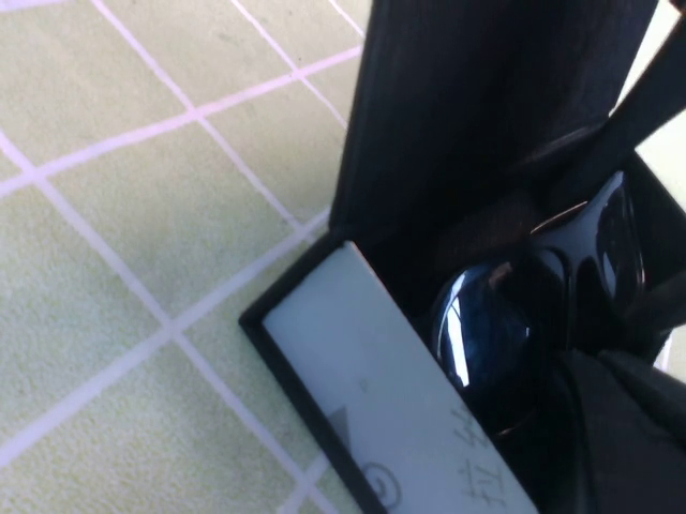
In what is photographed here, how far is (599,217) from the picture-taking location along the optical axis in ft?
0.590

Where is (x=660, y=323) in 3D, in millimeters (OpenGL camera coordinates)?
(80, -14, -162)

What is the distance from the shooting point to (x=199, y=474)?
5.43 inches

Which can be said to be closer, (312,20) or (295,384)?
(295,384)

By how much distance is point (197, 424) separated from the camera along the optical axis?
143 millimetres

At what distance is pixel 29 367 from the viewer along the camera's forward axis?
13.0cm

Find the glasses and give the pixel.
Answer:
(485, 333)

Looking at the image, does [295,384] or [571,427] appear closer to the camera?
[571,427]

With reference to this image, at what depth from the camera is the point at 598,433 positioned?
8.4 centimetres

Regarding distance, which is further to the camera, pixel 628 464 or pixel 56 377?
pixel 56 377

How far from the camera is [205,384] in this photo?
149mm

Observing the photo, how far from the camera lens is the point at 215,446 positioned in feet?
0.469

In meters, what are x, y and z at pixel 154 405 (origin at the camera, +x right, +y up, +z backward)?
(-0.040, -0.030, -0.140)

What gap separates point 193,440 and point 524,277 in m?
0.086

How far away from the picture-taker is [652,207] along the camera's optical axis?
0.745 ft

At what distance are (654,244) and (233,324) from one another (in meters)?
0.153

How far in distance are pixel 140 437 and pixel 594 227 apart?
12.7 centimetres

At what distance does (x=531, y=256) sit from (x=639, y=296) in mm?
34
